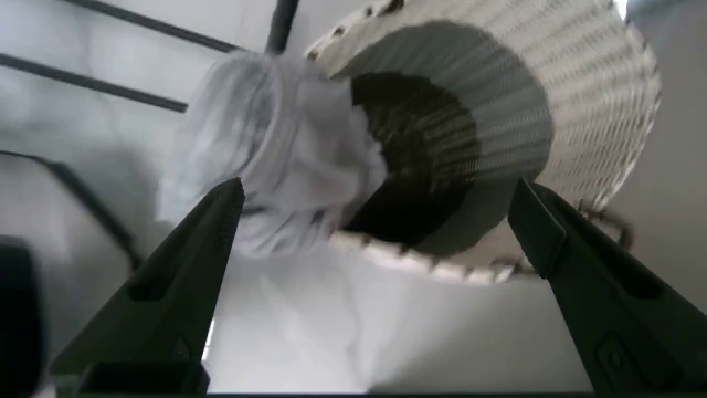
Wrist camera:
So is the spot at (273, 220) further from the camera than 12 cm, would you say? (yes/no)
Yes.
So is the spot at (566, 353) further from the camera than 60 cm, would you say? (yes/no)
Yes.
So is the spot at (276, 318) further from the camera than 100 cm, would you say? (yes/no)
No.
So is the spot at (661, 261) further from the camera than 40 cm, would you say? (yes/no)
Yes.
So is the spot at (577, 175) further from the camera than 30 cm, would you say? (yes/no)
Yes.
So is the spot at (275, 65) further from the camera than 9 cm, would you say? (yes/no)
Yes.
